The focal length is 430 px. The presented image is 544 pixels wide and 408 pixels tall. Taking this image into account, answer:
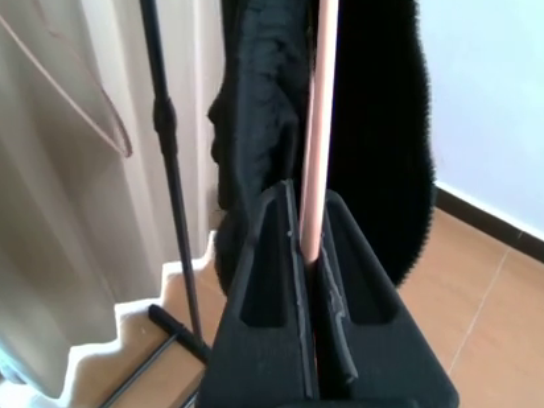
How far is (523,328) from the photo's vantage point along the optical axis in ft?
4.332

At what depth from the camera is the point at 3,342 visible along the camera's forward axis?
82.3cm

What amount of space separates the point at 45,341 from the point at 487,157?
1.383 meters

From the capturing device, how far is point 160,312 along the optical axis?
1.249 metres

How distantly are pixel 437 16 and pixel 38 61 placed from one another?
113.5cm

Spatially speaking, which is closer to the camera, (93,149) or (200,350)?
(93,149)

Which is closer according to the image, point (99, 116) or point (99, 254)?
point (99, 116)

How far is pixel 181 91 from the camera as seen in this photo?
935 mm

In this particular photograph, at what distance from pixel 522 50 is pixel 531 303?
0.782 m

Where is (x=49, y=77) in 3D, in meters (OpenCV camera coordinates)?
(-0.351, -0.200, 0.677)

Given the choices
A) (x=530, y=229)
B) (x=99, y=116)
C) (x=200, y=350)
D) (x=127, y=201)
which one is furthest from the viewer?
(x=530, y=229)

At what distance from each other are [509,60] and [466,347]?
84.6cm

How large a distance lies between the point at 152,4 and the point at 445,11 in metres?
1.058

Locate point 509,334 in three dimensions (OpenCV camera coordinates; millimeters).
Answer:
(726, 401, 1304)

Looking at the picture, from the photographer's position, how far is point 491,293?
140.7 cm

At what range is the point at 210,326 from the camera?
1249 millimetres

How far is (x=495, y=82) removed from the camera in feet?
4.209

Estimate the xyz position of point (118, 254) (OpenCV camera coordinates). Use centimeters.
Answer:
(-37.9, 12.3, 105.2)

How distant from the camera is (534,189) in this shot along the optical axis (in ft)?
4.501

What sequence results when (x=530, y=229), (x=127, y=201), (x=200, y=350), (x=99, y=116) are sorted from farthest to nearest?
(x=530, y=229)
(x=200, y=350)
(x=127, y=201)
(x=99, y=116)

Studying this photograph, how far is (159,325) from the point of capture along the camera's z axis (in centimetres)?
124.0

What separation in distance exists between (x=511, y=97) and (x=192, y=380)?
4.009 ft

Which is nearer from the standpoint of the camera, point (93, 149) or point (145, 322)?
point (93, 149)
